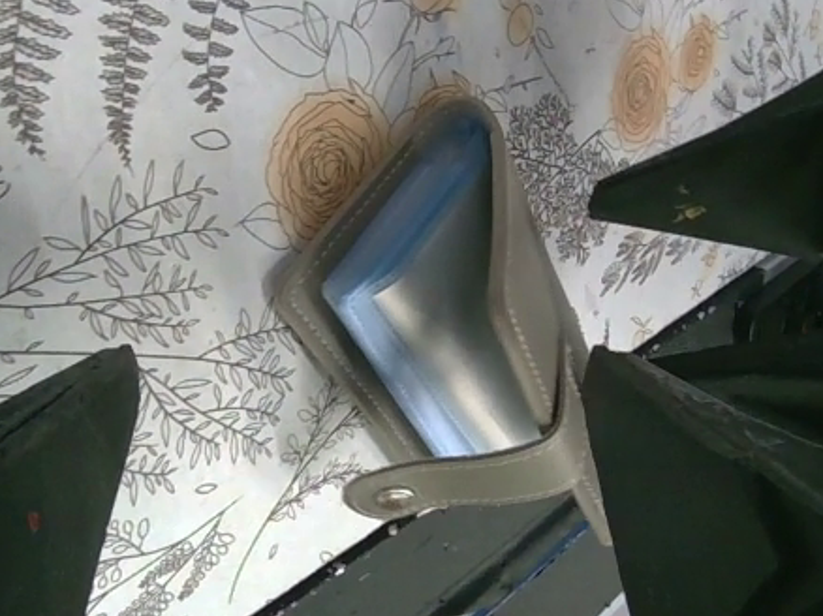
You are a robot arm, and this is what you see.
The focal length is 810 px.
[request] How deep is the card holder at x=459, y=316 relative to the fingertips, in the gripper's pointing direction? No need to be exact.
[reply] In the gripper's forward direction, the gap from the tips to the card holder at x=459, y=316 measures 0.04m.
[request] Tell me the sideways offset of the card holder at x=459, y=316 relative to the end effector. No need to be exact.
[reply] The sideways correction needed to align the end effector with the card holder at x=459, y=316 is 0.02m right.
